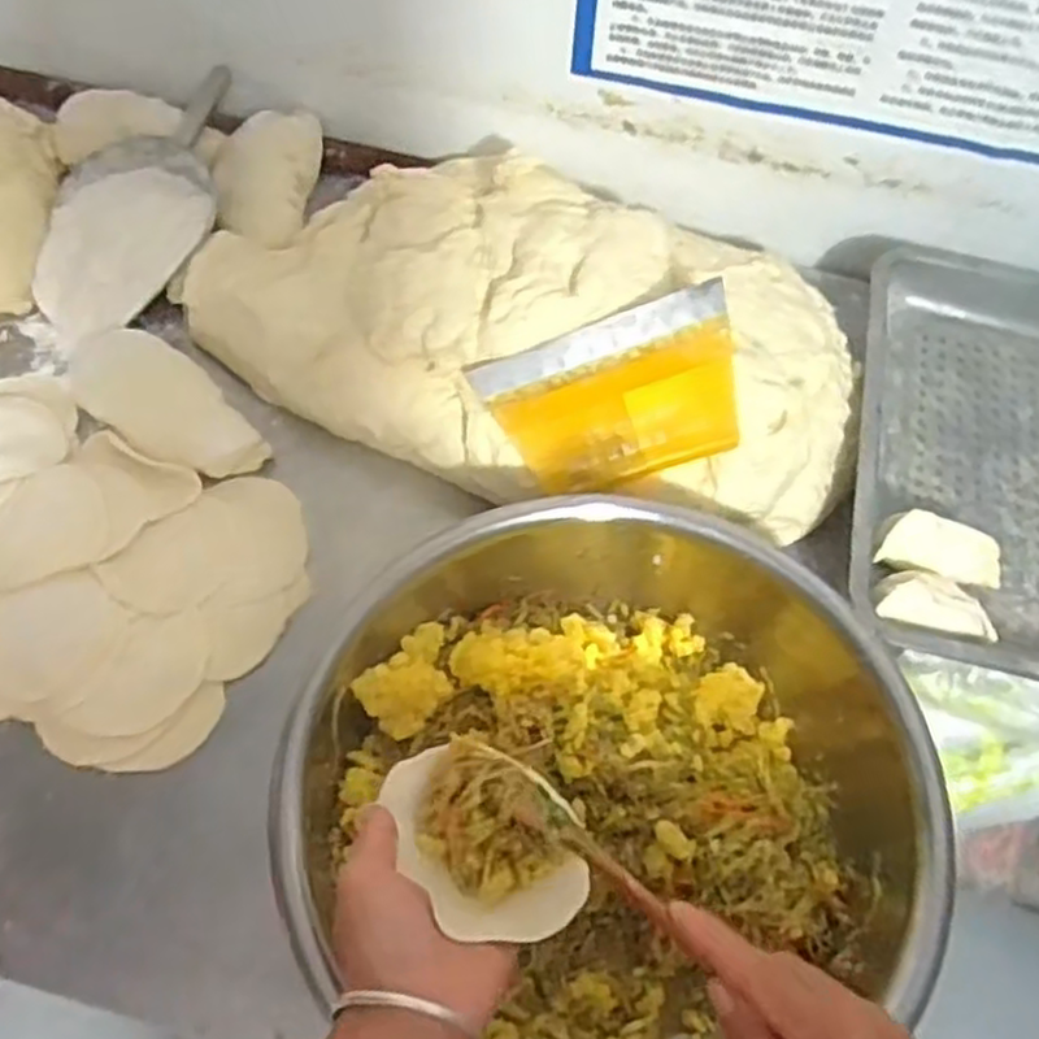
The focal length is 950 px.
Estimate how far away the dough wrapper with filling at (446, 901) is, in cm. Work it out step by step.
Opposite edges: (385, 777), (564, 928)
True span ≈ 11.7 cm
Apparent span = √((564 - 385)² + (928 - 777)²) = 234 px
Depth = focal length · true span / apparent span = 950 · 11.7 / 234 = 47.5 cm
